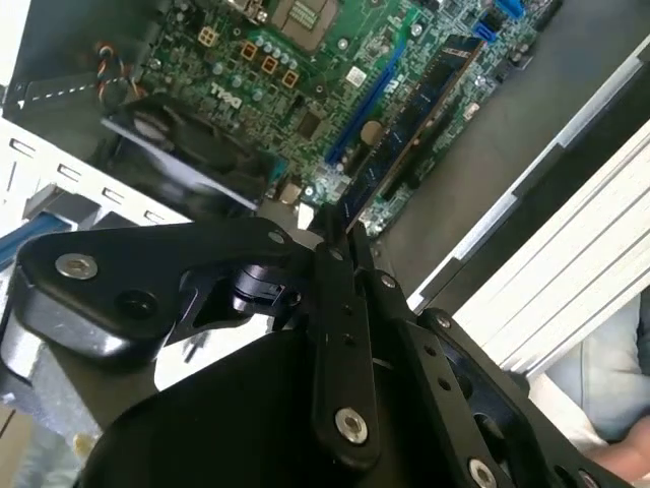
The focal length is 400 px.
A straight line from the spot at pixel (164, 157) to the ram near (415, 112) would be 13.2 cm long.
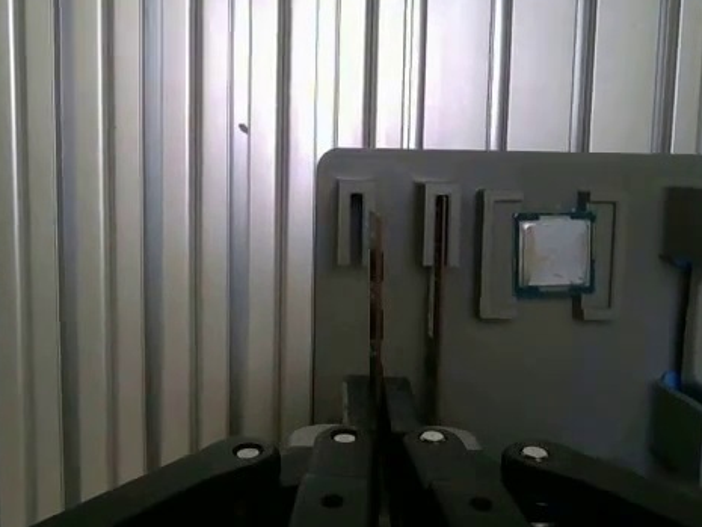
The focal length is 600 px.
A straight line from the CPU near (556, 252) to the spot at pixel (5, 325) would be 25.4 cm long.
